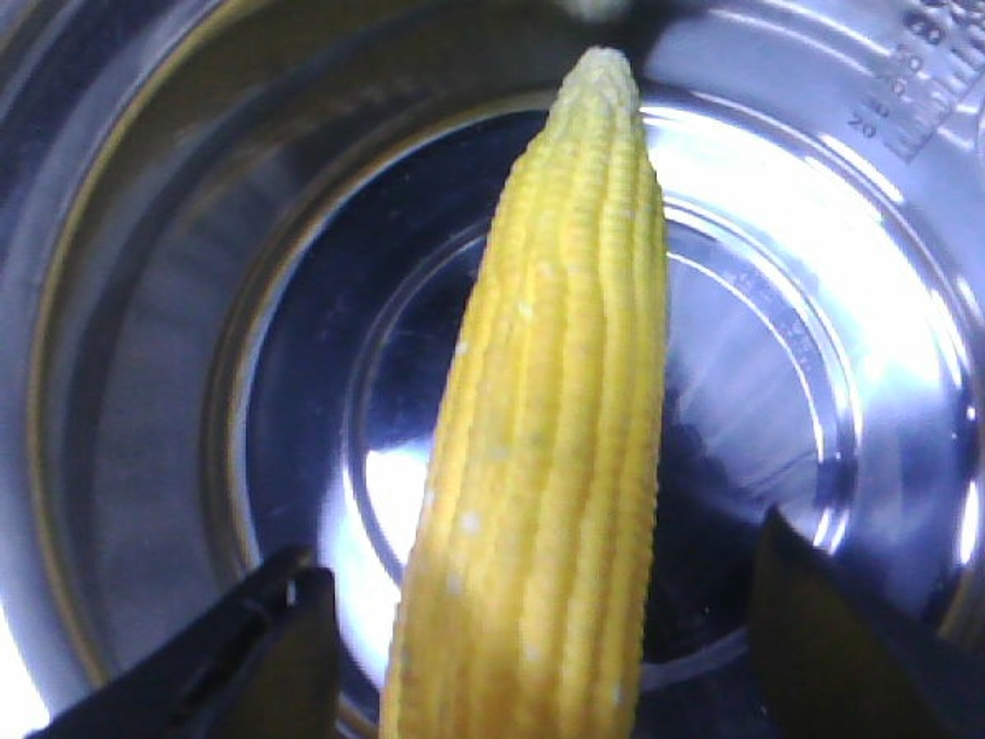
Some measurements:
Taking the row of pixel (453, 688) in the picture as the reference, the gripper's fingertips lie above it.
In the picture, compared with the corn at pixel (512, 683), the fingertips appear higher.
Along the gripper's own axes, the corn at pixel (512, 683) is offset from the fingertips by 4 mm left, 2 mm down and 14 mm back.
